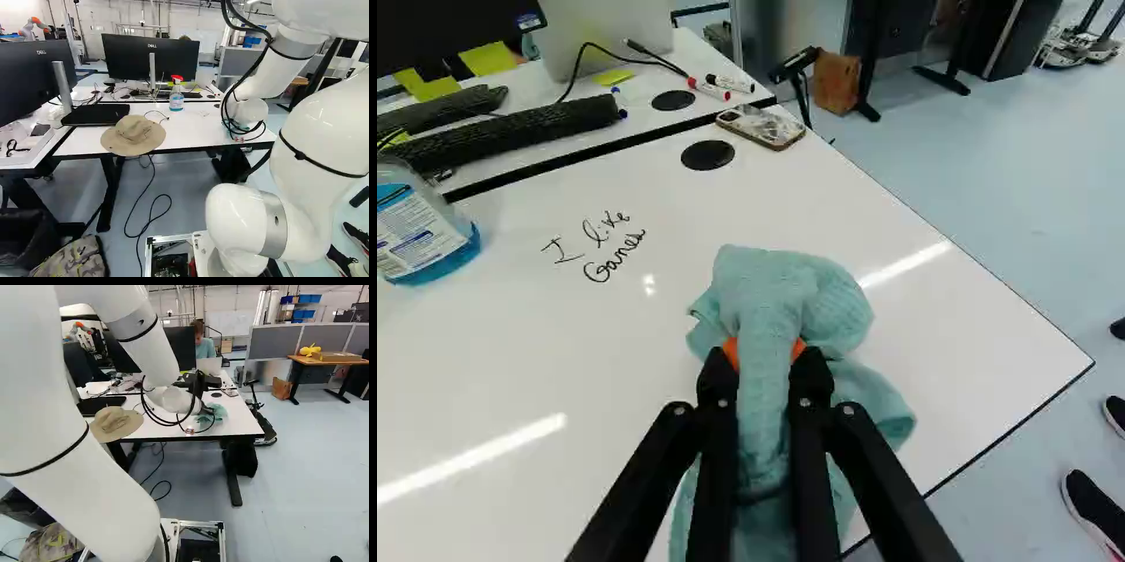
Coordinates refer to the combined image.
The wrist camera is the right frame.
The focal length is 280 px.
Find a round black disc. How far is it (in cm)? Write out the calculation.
Pixel: (707, 156)
Edges: (681, 155), (734, 155)
Span in the image = 734 − 681 = 53 px
Actual span ≈ 8.8 cm
Distance = focal length × actual span ÷ span in the image = 280 × 8.8 ÷ 53 = 46.5 cm
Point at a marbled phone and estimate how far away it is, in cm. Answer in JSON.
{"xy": [760, 127], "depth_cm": 48.7}
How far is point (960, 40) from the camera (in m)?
2.080
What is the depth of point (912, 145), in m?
1.835
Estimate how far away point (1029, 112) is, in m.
2.029
